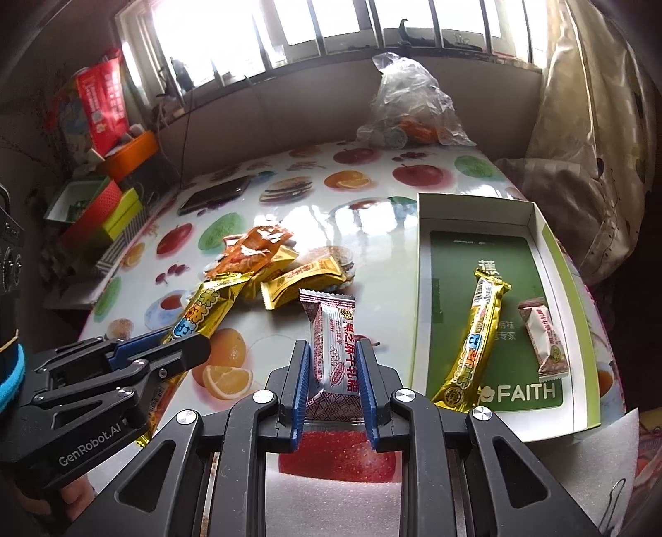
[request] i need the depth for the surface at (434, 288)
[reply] approximately 22 cm
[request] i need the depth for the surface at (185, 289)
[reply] approximately 30 cm
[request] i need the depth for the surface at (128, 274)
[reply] approximately 37 cm
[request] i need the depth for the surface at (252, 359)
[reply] approximately 21 cm
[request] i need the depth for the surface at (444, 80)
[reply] approximately 42 cm
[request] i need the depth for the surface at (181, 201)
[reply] approximately 52 cm
